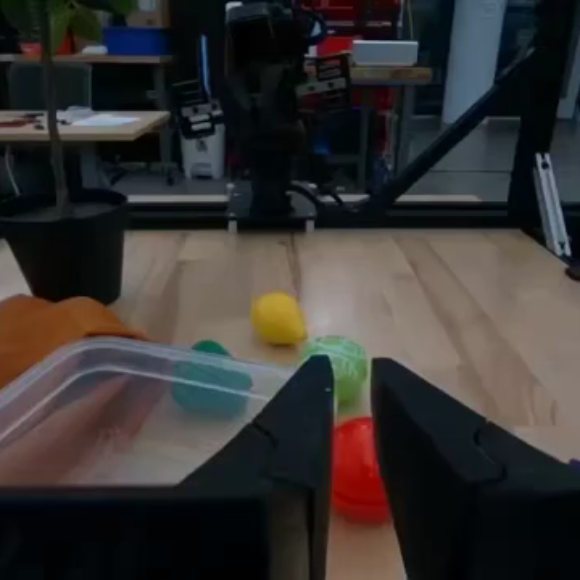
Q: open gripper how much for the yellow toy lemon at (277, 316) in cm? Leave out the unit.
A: 4.4
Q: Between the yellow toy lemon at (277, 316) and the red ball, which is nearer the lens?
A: red ball
